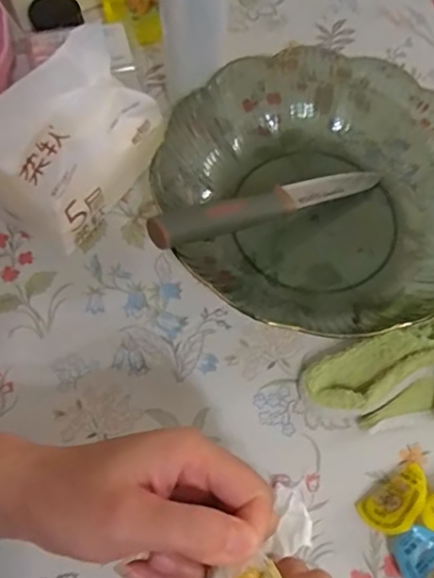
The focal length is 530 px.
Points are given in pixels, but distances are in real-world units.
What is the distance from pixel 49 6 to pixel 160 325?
1.051ft

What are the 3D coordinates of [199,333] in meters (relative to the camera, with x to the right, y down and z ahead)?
(-0.013, 0.032, 0.381)

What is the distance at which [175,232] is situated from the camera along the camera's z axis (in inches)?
13.09

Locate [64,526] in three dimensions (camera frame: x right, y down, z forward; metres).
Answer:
(-0.061, 0.096, 0.212)

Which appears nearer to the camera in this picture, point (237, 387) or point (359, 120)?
point (237, 387)

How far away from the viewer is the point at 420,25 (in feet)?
1.737

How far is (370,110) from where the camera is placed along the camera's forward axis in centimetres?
45.0

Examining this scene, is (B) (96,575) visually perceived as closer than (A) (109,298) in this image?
Yes

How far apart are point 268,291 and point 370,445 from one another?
5.09 inches

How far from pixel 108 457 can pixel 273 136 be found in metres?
0.318

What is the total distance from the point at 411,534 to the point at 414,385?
0.307ft

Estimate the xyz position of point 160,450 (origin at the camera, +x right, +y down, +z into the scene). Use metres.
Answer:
(-0.025, 0.072, 0.233)

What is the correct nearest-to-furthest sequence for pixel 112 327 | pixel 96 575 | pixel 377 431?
pixel 96 575 → pixel 377 431 → pixel 112 327

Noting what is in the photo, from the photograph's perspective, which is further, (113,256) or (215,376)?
(113,256)

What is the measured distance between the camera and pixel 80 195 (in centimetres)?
37.8

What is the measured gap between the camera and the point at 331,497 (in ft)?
1.085

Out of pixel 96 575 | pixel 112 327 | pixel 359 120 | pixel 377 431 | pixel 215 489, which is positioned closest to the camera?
pixel 215 489

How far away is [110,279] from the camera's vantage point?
39.9cm

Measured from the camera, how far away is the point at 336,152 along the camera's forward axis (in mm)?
457

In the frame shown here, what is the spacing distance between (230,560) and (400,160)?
351 millimetres

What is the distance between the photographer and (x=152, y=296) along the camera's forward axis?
39.5 cm

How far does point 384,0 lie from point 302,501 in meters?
0.493

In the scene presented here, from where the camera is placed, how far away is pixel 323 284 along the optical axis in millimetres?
398
